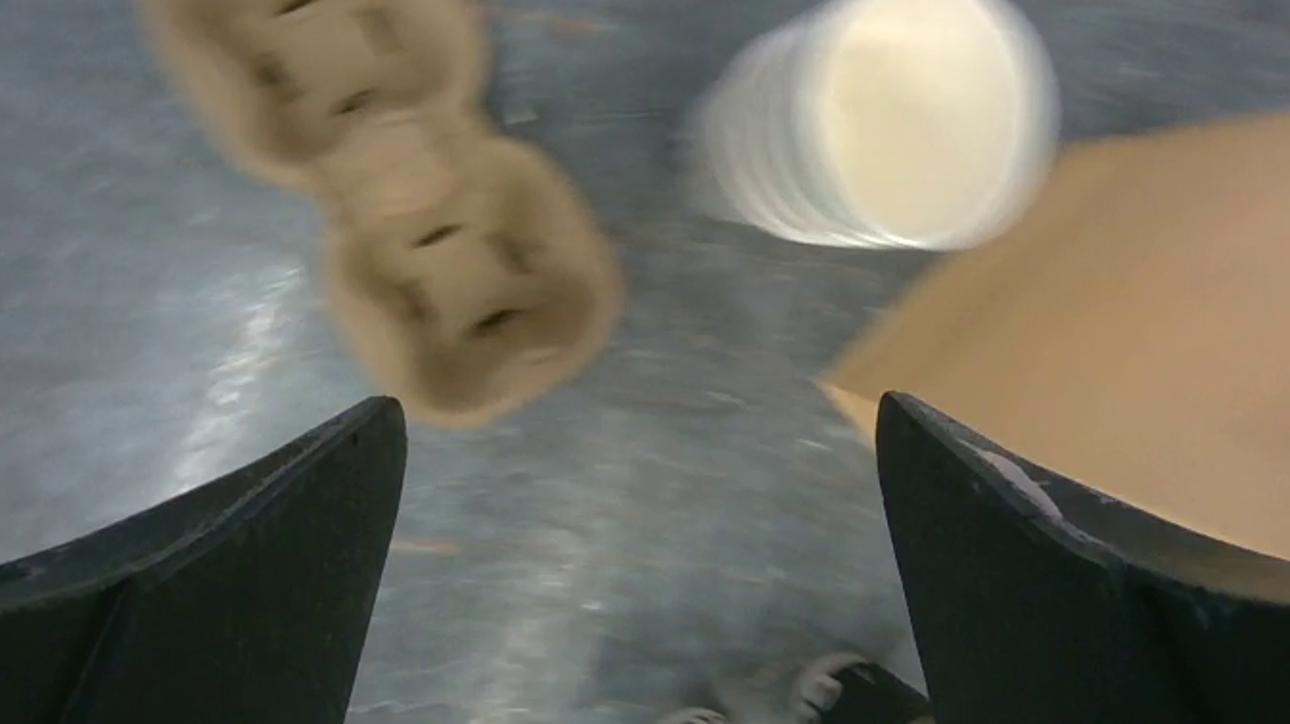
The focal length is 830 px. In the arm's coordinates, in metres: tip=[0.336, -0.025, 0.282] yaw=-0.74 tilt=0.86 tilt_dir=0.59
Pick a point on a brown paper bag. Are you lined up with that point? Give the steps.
Brown paper bag: at (1185, 339)
Going straight down, the gripper lands at: (507, 332)
Error right in the image ≈ 0.241 m
Error up in the image ≈ 0.000 m
Image right, in the arm's axes = (cos(yaw), sin(yaw)) = (cos(-0.74), sin(-0.74)) = (0.738, -0.674)
Image up, in the arm's axes = (-sin(yaw), cos(yaw)) = (0.674, 0.738)
Move = error right * image right + error up * image up = 0.241 * (0.738, -0.674) + 0.000 * (0.674, 0.738) = (0.178, -0.162) m
Target = tip + move = (0.336, -0.025) + (0.178, -0.162) = (0.514, -0.187) m
Distance to move = sqrt(0.178^2 + (-0.162)^2) = 0.241 m
Lined up (within 0.02 m)? 0.241 >= 0.02, so no
